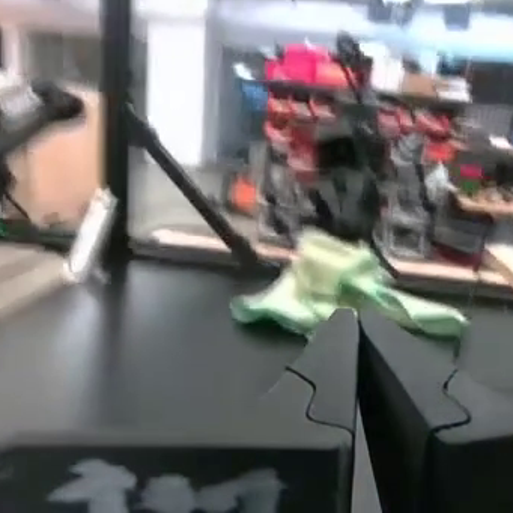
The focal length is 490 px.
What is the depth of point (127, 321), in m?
0.553
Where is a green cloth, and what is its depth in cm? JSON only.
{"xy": [336, 279], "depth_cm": 60.1}
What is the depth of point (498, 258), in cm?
43.4
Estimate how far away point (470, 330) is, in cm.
63.5
